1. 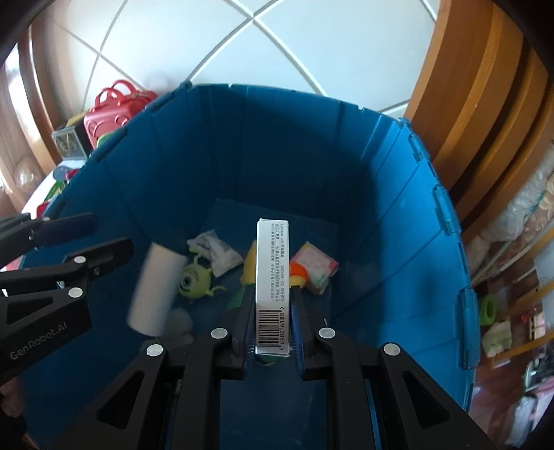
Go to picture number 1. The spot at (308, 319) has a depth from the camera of nine centimetres.
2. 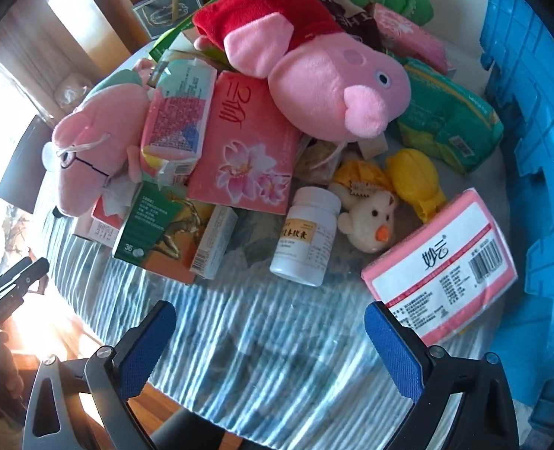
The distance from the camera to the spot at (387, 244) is eighteen centimetres.
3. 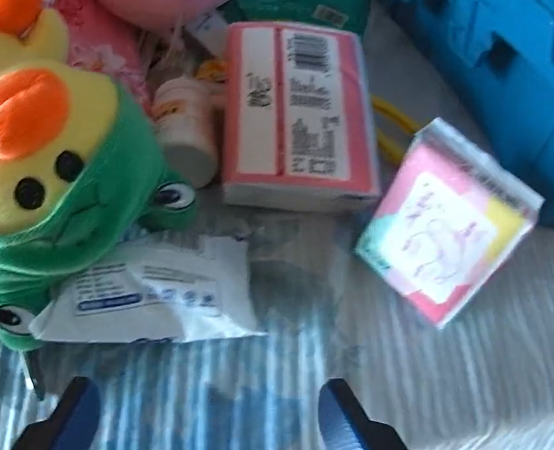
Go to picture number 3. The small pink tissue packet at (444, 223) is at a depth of nineteen centimetres.
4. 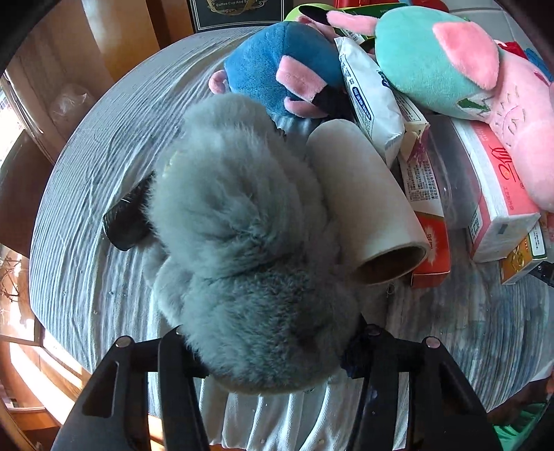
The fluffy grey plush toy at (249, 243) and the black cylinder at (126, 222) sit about eleven centimetres from each other.
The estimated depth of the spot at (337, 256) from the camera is nine centimetres.
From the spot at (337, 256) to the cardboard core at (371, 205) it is three centimetres.
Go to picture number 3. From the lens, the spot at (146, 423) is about seventeen centimetres away.
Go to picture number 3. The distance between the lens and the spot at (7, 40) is sixteen centimetres.
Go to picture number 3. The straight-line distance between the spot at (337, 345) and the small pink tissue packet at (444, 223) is eight centimetres.
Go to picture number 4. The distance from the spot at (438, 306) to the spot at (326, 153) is fourteen centimetres.
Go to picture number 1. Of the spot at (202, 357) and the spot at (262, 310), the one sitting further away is the spot at (262, 310).
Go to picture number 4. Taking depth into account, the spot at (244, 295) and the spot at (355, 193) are seven centimetres apart.
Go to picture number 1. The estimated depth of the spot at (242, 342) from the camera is seven centimetres.
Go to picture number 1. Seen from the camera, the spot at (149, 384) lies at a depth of four centimetres.
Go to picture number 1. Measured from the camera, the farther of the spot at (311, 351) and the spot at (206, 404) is the spot at (311, 351).
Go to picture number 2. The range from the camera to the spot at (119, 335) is twenty centimetres.
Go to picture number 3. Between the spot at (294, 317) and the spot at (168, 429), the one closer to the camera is the spot at (168, 429).
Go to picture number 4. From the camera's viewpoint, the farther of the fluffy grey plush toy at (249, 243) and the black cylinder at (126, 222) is the black cylinder.
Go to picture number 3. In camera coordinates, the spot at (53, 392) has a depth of seventeen centimetres.
